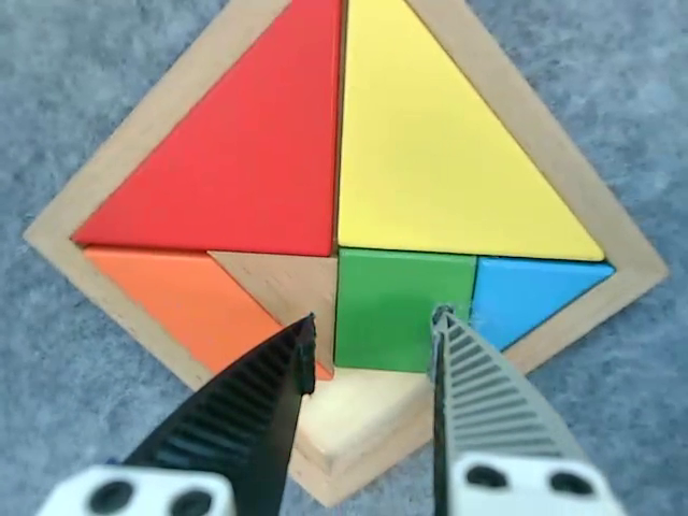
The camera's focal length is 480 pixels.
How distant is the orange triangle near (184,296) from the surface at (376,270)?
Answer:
About 5.3 cm.
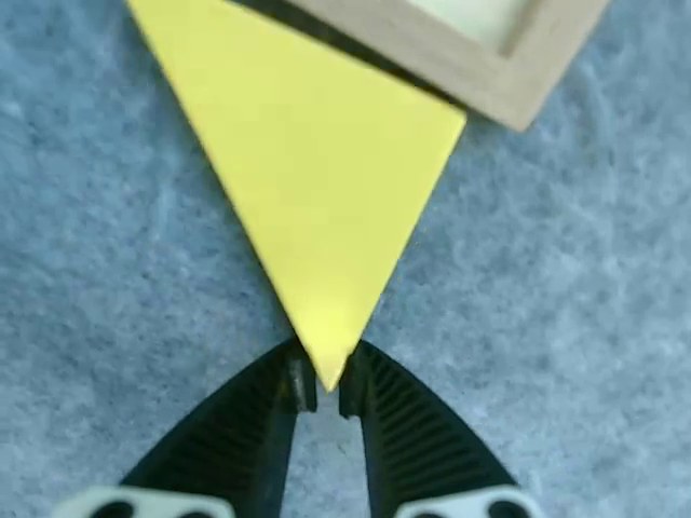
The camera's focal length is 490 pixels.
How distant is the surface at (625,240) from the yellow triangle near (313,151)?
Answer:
About 7.2 cm.
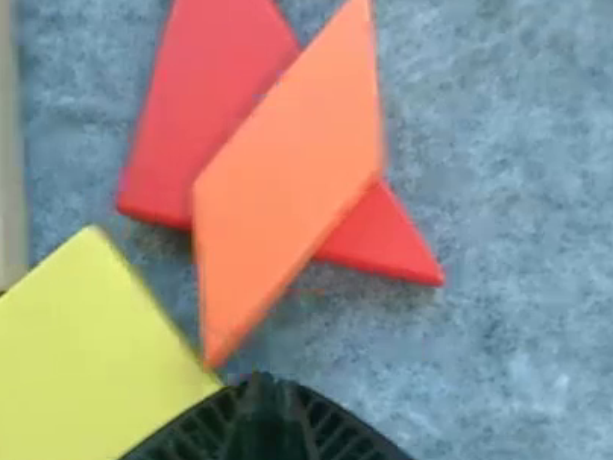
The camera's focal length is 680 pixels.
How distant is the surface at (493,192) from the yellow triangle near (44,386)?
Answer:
About 9.8 cm.
